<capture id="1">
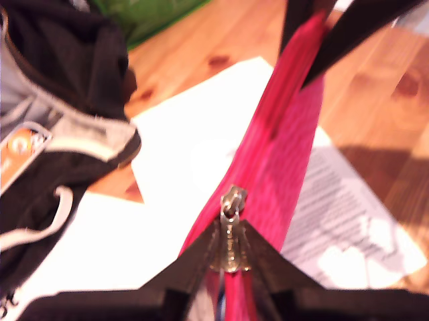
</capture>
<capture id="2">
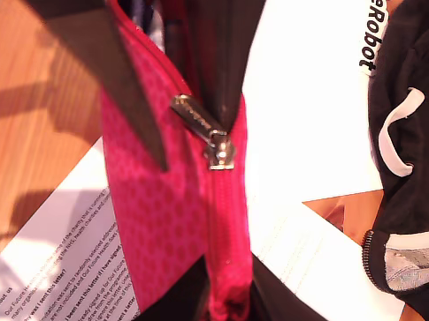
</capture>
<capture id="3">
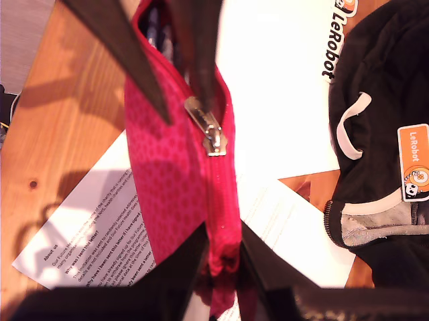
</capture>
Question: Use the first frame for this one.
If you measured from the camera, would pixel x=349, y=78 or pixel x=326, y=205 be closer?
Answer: pixel x=326, y=205

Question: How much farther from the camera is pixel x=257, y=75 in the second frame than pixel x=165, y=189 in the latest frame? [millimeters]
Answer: 212 millimeters

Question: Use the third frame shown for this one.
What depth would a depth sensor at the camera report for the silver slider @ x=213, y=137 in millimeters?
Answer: 122 millimeters

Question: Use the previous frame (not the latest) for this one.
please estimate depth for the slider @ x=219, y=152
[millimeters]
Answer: 122 millimeters

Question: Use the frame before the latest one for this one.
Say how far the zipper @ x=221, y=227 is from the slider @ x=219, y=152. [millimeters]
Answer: 25 millimeters

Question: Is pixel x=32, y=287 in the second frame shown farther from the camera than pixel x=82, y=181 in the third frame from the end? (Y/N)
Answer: N

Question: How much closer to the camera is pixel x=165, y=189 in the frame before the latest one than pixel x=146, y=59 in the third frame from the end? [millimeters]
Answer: 295 millimeters

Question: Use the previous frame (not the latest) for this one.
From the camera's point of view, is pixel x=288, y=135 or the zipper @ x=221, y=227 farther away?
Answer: pixel x=288, y=135

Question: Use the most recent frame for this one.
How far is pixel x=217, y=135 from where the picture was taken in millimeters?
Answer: 122 millimeters

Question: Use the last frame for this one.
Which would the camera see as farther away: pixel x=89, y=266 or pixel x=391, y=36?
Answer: pixel x=391, y=36

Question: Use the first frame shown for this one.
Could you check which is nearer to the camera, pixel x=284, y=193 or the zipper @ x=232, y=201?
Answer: the zipper @ x=232, y=201

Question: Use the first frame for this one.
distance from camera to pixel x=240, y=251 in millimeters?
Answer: 113 millimeters

